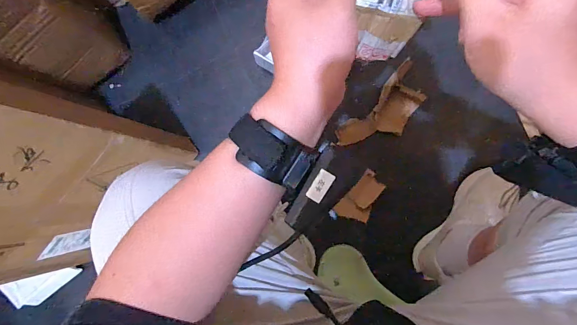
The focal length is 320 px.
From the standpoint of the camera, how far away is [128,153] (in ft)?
1.972

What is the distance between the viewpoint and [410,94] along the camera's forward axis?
67.9 cm

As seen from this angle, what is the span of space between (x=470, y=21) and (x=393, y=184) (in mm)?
539

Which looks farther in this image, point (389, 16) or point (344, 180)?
point (344, 180)

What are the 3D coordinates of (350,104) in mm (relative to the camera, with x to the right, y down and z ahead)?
(135, -124, 700)

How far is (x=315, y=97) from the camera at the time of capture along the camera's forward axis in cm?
22.5

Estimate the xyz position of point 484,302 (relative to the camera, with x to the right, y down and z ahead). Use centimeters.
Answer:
(22.6, 16.2, 37.3)

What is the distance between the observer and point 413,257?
27.35 inches

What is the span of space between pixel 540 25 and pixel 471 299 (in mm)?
318

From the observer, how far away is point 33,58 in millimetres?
597

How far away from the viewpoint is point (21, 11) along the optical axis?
0.566 meters

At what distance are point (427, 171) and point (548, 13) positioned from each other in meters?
0.538

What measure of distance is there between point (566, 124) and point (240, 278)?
0.944 feet

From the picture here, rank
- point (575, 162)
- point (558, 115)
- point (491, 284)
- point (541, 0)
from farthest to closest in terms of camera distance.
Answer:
point (491, 284) → point (575, 162) → point (558, 115) → point (541, 0)

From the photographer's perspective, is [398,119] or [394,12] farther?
[398,119]

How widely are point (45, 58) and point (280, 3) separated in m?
0.611

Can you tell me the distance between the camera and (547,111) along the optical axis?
0.213m

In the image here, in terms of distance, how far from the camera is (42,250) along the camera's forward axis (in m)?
0.675

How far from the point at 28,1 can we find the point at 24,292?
52.4 centimetres

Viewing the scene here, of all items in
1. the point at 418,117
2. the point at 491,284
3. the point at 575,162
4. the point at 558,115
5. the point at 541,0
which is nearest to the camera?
the point at 541,0

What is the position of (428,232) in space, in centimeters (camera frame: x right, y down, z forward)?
(30.0, 15.0, 69.1)

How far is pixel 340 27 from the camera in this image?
218 millimetres

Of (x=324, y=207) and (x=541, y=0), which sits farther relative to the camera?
(x=324, y=207)
